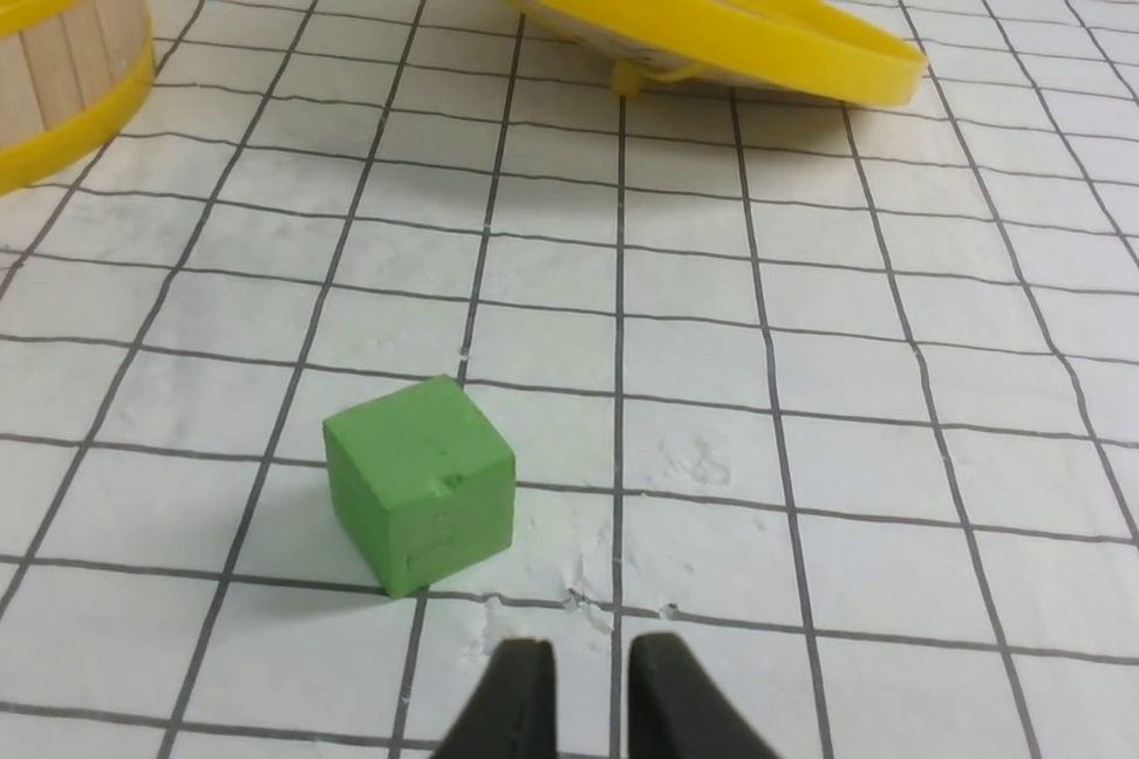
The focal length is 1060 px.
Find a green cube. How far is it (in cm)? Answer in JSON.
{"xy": [416, 449], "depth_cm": 24.6}
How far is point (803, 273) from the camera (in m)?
0.37
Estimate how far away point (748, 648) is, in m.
0.26
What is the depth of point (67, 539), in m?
0.26
